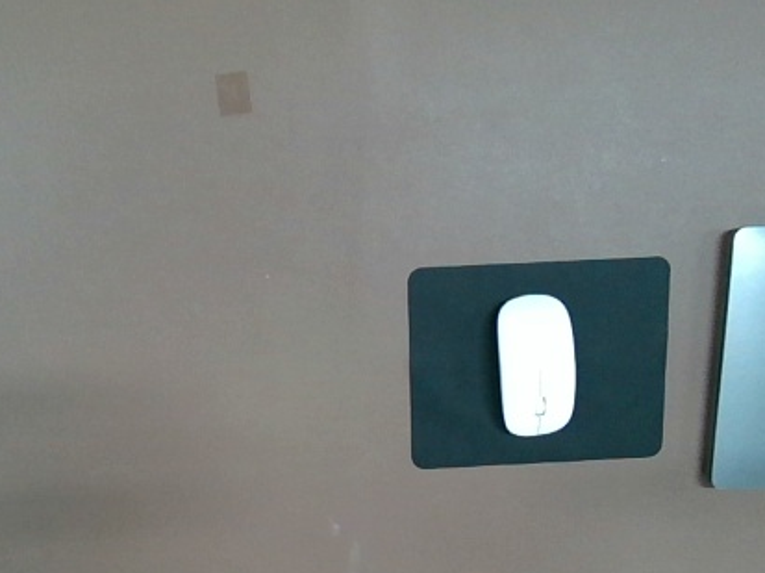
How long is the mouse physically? 10.9 cm.
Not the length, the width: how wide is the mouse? 5.8 cm.
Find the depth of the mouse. 55.4 cm.
